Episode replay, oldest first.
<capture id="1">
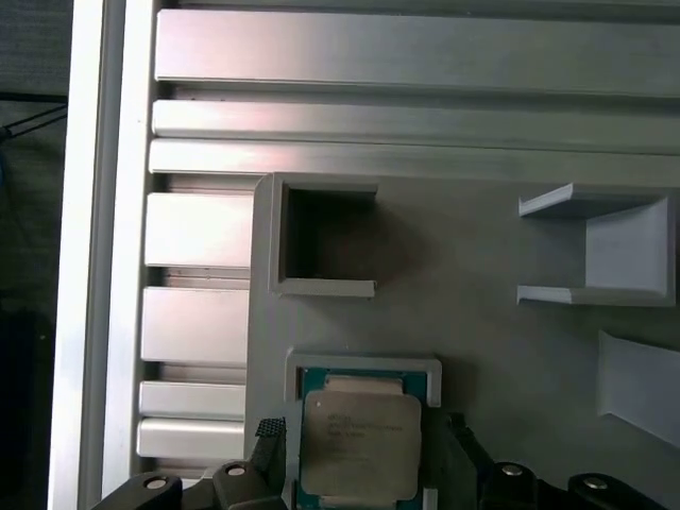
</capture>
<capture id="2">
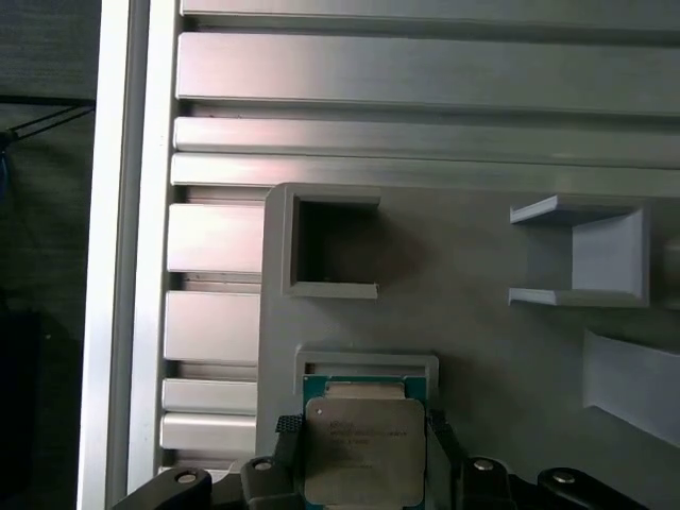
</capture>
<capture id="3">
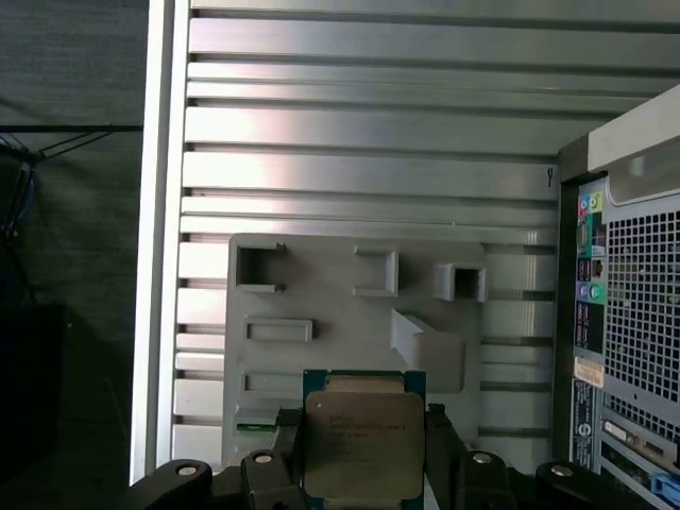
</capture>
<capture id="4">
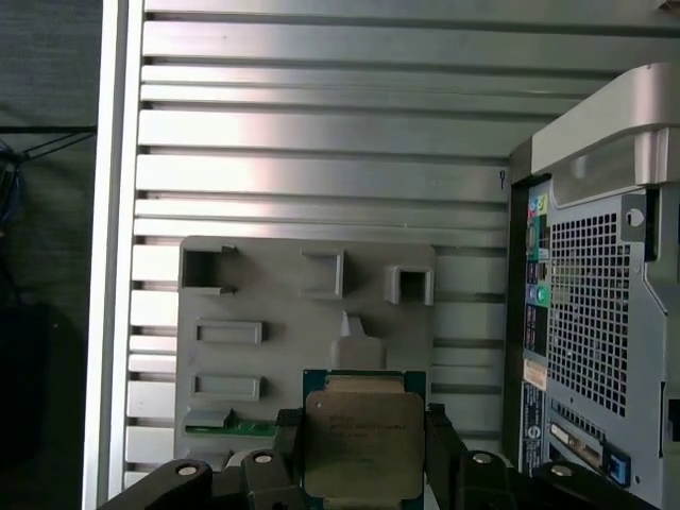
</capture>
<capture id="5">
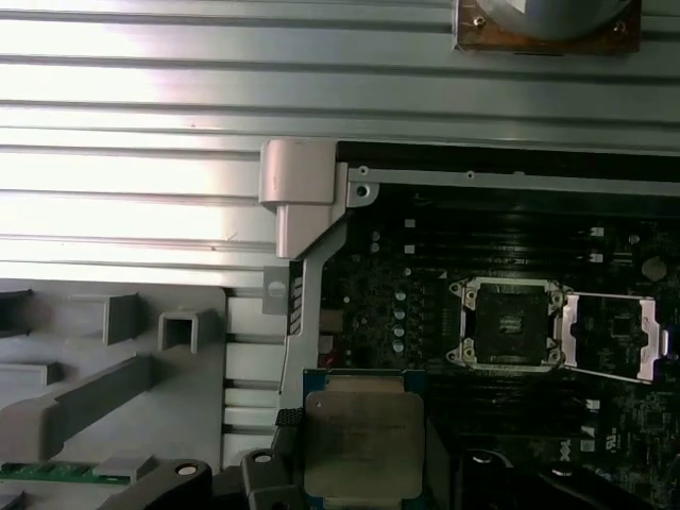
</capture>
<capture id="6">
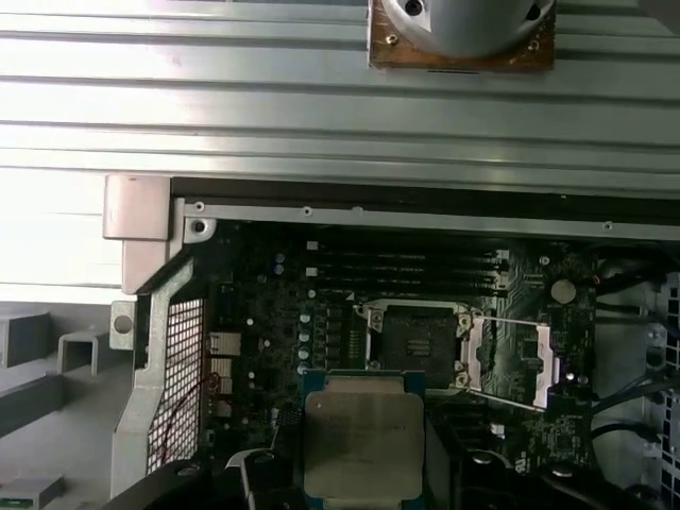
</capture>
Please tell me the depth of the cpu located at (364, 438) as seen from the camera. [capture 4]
5.9 in.
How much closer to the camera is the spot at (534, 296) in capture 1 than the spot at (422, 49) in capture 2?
1.6 in.
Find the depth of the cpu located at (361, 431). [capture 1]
6.0 in.
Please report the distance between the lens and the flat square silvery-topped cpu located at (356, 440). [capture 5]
5.9 in.
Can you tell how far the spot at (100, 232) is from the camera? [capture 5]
14.6 in.
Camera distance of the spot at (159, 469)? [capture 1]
7.0 in.
